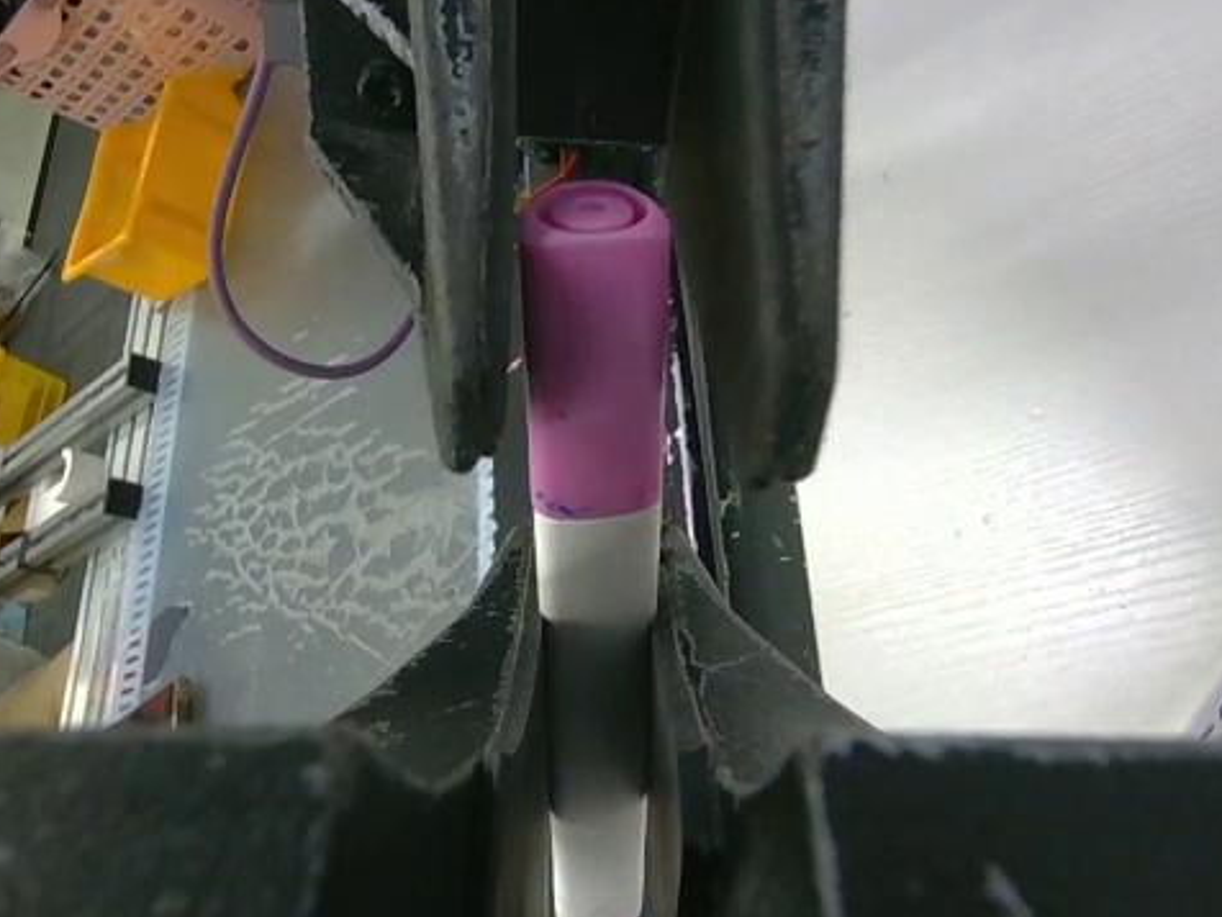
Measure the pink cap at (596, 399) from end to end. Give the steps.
Real span ≈ 2.9 cm
Endpoints: (596, 183), (596, 517)
Span in the image = 517 - 183 = 334 px
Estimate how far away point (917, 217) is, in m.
0.381
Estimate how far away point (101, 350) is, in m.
3.179
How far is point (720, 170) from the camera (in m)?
0.097
